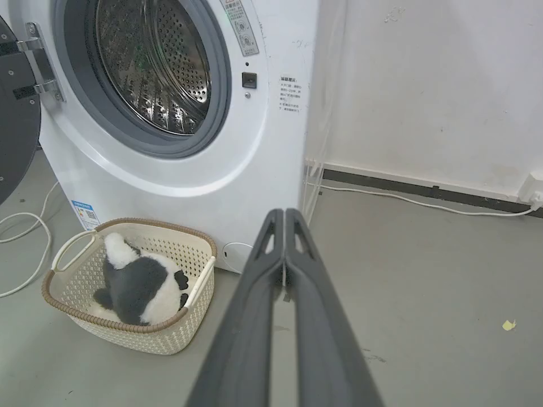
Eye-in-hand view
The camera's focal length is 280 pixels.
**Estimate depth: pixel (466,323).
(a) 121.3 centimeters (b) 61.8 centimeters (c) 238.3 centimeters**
(b) 61.8 centimeters

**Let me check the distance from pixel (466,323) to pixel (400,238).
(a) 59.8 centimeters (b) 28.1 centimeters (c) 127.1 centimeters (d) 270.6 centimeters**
(b) 28.1 centimeters

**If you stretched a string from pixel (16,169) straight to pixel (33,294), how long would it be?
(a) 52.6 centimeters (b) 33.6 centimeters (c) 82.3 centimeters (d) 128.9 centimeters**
(b) 33.6 centimeters

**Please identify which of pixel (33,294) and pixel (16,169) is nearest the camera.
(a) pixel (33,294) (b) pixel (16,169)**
(b) pixel (16,169)

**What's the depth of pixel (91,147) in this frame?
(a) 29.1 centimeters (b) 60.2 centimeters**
(b) 60.2 centimeters

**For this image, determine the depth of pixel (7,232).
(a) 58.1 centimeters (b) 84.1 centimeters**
(b) 84.1 centimeters

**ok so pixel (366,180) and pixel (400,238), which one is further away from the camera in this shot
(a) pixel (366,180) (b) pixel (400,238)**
(a) pixel (366,180)

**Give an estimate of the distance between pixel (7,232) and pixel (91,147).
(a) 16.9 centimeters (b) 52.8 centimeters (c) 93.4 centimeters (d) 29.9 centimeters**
(b) 52.8 centimeters

